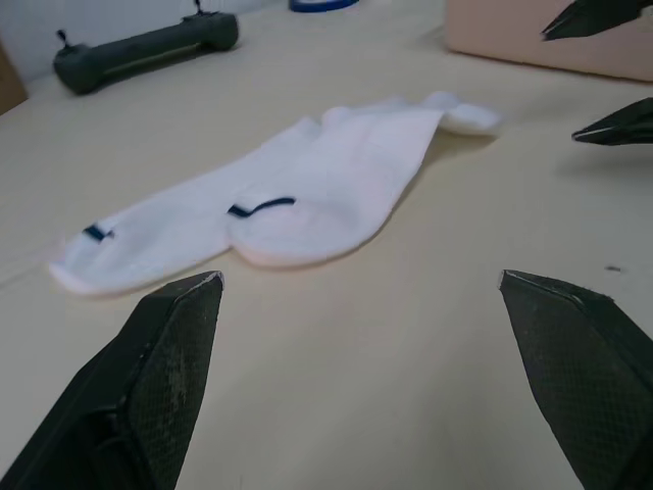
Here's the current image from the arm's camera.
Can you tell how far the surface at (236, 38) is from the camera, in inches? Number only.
20.6

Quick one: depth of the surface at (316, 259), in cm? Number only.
20.8

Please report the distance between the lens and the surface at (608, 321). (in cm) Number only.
6.7

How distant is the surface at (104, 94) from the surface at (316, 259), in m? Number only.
0.420

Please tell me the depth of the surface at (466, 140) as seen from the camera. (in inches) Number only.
11.0

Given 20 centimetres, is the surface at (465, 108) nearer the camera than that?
nope

